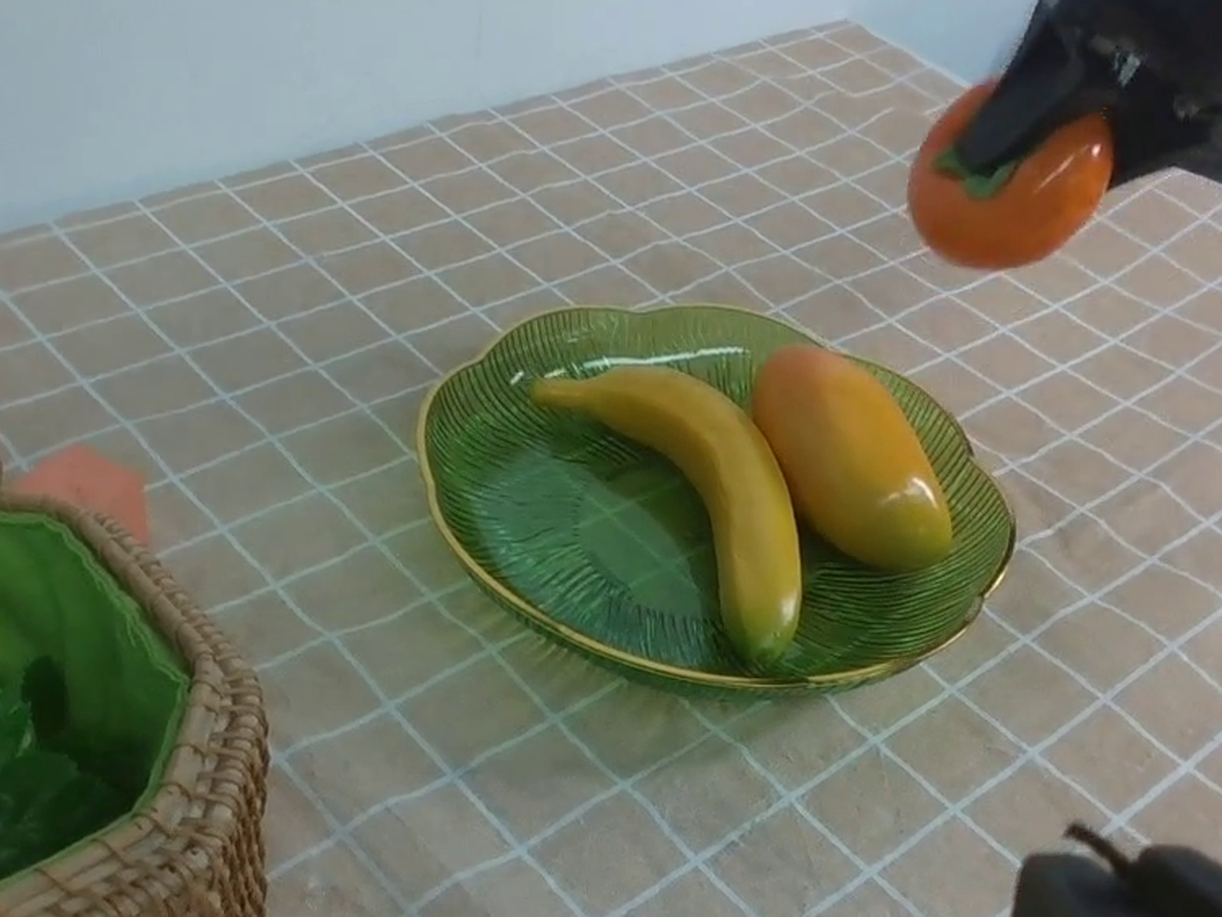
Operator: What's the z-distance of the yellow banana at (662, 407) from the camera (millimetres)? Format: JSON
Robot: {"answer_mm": 670}
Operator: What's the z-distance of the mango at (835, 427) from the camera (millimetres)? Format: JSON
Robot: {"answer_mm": 648}
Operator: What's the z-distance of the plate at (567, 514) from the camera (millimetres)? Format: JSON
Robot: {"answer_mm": 675}
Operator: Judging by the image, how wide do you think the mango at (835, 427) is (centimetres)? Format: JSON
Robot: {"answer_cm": 5.9}
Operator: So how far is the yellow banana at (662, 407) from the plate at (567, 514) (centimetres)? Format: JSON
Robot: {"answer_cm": 6.5}
